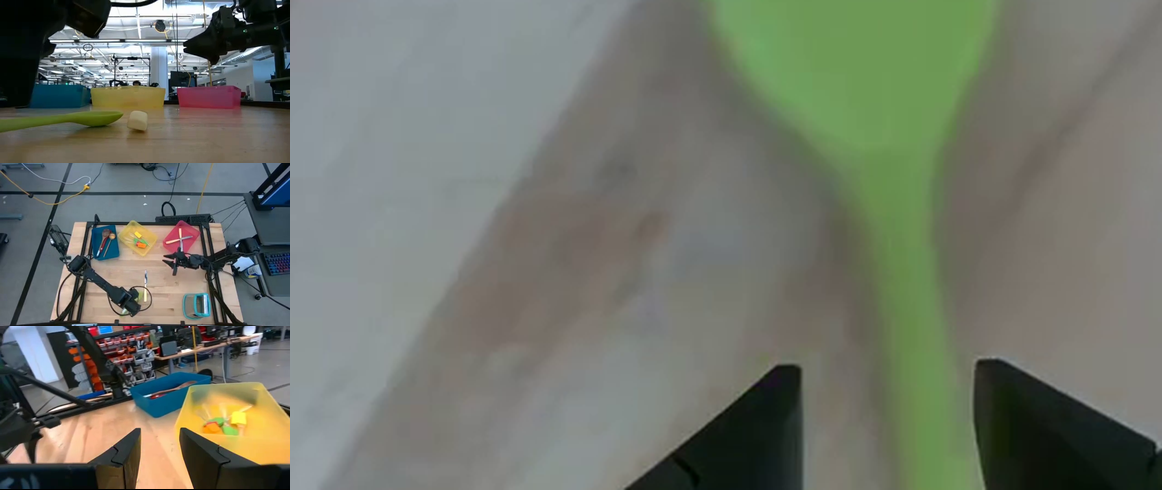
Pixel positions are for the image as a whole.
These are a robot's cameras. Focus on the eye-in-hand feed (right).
my fingertips and the lime-green spoon seen at x=865, y=18: how far apart?
A. 0.03 m
B. 0.04 m
C. 0.06 m
Answer: C
